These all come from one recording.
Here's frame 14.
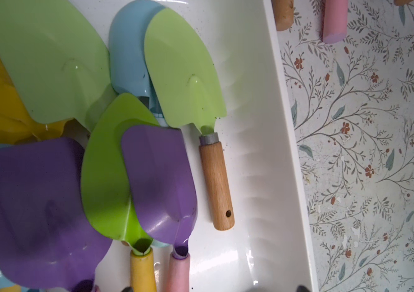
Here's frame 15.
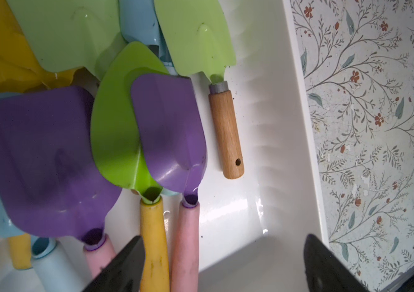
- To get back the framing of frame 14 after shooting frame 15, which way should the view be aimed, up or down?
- up
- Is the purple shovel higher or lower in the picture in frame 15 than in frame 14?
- higher
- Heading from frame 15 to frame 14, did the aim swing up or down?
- up
